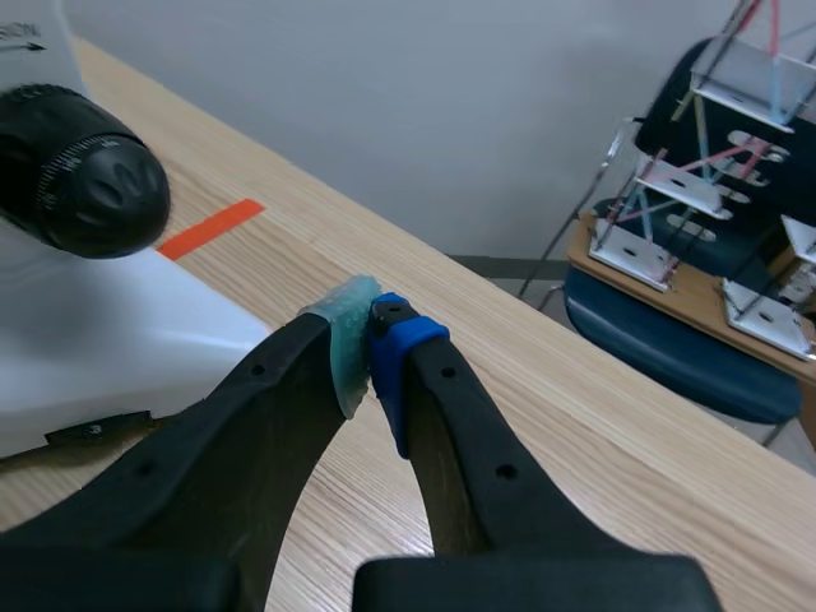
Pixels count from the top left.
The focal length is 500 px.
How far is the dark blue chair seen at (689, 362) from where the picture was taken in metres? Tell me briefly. I'd say 0.906m.
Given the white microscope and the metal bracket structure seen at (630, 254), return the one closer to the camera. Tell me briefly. I'd say the white microscope.
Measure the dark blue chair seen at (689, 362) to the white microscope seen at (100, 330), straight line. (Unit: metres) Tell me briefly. Just about 0.941m.
